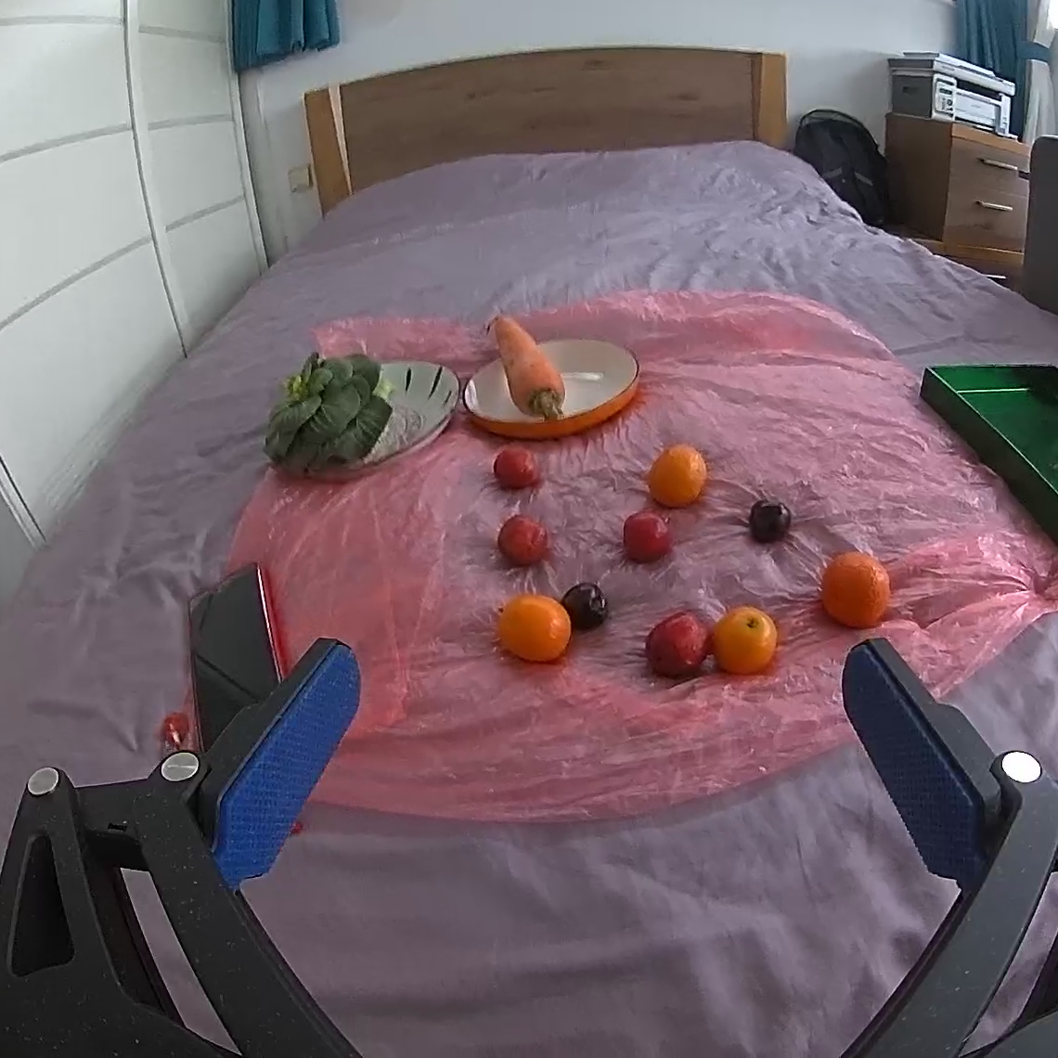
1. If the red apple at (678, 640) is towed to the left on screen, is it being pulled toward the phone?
yes
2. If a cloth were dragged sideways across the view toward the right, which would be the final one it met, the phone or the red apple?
the red apple
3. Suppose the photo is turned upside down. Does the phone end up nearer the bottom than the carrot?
no
